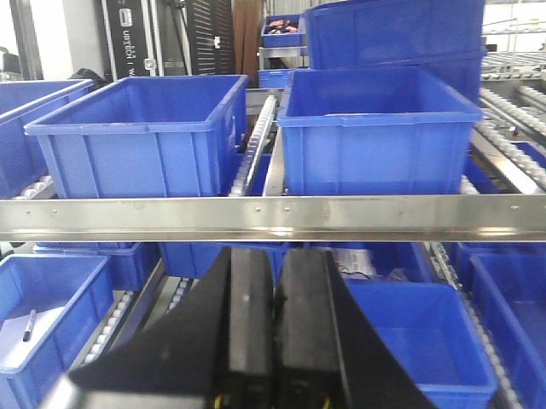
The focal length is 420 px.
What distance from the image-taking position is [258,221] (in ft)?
2.657

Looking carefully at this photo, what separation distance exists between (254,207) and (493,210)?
432mm

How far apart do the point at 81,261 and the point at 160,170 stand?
48.4 centimetres

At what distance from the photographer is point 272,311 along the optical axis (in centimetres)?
9.5

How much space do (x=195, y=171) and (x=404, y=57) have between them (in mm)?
722

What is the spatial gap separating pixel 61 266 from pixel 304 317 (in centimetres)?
122.2

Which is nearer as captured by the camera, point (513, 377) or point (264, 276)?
point (264, 276)

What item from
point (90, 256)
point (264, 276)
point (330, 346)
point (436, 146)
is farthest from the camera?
point (90, 256)

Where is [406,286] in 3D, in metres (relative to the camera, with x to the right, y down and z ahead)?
(0.374, 0.260, 1.099)

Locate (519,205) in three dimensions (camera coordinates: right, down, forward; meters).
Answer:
(0.455, 0.034, 0.754)

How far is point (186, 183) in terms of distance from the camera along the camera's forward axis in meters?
0.833

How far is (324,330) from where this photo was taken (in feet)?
0.281

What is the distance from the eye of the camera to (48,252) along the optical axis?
4.157ft

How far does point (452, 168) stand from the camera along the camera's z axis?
2.517 feet

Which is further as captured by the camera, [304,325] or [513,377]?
[513,377]

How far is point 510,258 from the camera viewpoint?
1.192 m

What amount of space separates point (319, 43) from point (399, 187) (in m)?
0.624

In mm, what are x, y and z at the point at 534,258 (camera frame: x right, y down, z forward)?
(748, 198, 1169)

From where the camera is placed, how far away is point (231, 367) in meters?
0.077

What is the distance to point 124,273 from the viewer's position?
46.25 inches

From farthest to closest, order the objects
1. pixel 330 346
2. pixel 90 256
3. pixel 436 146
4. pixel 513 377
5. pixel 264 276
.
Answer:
pixel 90 256 > pixel 513 377 > pixel 436 146 > pixel 264 276 > pixel 330 346

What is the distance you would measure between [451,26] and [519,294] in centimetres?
75.5

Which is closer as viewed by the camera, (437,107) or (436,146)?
(436,146)
